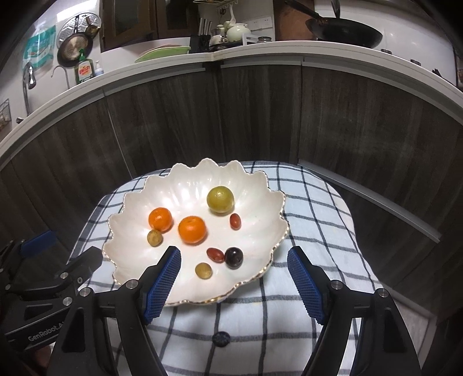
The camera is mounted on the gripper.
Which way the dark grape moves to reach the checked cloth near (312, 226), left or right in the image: right.
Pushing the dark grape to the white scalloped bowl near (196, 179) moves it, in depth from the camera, farther
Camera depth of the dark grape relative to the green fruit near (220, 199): closer.
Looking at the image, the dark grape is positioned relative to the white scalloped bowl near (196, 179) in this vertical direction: down.
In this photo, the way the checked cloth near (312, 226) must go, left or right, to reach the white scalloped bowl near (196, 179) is left.
